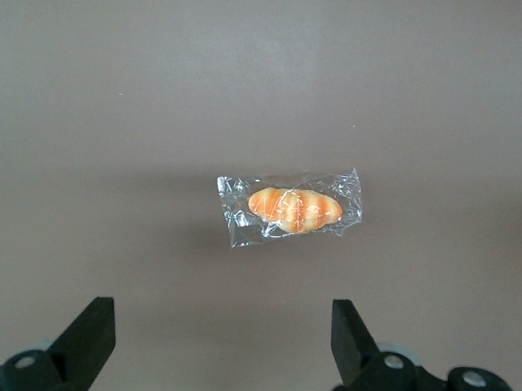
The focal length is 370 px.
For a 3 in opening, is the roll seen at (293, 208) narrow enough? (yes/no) Yes
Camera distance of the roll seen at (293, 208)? Somewhere near 0.509 m.
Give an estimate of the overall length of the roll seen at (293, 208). It measures roughly 0.132 m.
